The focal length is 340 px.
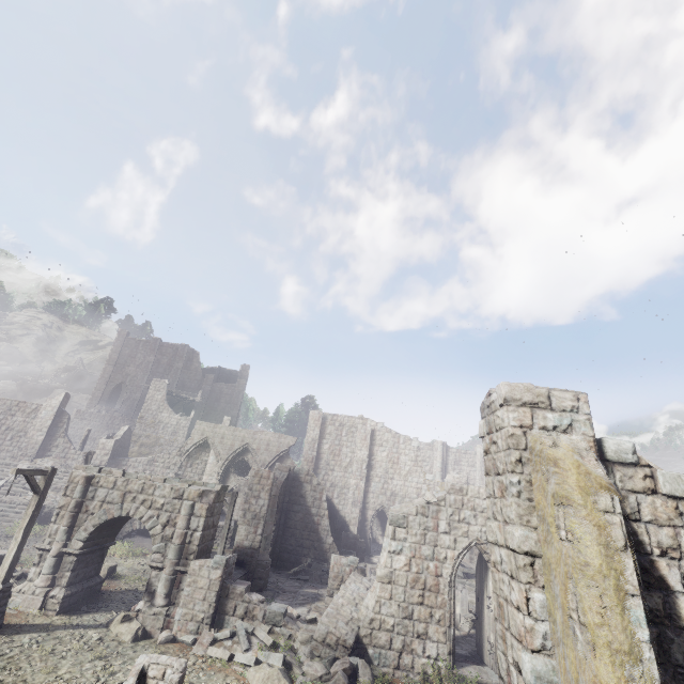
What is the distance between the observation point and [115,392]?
168 ft

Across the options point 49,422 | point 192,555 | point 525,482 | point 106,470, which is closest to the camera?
point 525,482

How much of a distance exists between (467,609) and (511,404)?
16533mm

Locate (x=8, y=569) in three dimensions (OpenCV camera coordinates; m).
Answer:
(-10.90, 7.41, 11.16)

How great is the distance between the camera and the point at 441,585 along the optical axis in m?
12.4

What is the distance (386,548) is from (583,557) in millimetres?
10712

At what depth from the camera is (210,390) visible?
2135 inches

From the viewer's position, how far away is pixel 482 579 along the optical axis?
13398 millimetres

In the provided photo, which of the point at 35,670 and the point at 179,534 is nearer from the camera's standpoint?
the point at 35,670

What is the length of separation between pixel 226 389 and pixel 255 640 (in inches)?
1826

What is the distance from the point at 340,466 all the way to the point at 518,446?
29707mm

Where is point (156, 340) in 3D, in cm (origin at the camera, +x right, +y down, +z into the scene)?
(-2952, -26, 5444)

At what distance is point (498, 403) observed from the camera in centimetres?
604

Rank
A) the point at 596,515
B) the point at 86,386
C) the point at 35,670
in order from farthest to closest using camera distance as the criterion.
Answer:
the point at 86,386, the point at 35,670, the point at 596,515

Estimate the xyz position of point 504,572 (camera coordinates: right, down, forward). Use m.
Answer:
(2.53, 3.57, 5.30)

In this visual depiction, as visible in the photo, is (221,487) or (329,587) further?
(329,587)

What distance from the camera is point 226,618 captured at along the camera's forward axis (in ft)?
41.0

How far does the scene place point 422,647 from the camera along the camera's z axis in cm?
1177

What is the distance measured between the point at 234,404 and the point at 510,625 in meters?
53.5

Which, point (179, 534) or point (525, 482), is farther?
point (179, 534)

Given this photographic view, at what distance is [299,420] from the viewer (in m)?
71.9

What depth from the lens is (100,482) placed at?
14.3 m

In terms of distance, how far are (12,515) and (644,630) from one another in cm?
3138
